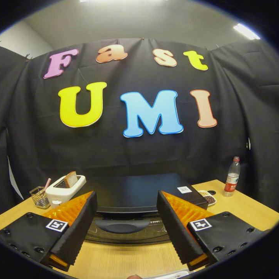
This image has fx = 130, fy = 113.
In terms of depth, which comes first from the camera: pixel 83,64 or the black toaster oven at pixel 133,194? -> black toaster oven at pixel 133,194
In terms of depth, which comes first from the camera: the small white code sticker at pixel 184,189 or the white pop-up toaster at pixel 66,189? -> small white code sticker
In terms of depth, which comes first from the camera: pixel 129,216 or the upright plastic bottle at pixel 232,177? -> pixel 129,216
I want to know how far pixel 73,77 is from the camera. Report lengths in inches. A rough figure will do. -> 25
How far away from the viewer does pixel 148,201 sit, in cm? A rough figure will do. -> 25
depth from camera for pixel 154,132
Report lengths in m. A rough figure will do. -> 0.68
